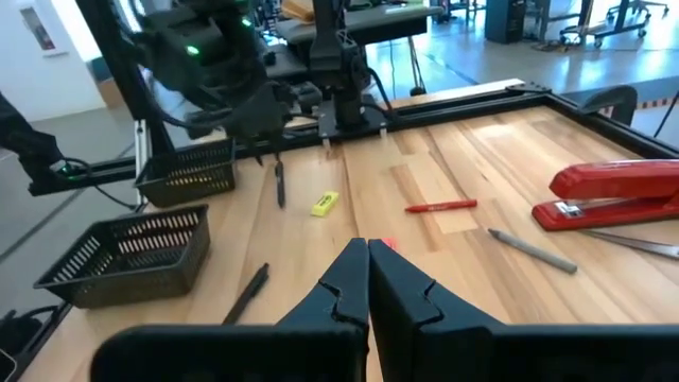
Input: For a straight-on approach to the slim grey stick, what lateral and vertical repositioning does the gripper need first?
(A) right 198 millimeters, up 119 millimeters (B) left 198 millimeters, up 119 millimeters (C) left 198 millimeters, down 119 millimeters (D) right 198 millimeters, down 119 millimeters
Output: (D) right 198 millimeters, down 119 millimeters
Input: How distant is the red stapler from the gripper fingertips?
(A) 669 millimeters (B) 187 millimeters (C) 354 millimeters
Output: (C) 354 millimeters
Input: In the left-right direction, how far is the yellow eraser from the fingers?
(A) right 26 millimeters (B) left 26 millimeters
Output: (B) left 26 millimeters
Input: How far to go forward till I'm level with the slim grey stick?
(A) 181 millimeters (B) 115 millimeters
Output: (A) 181 millimeters
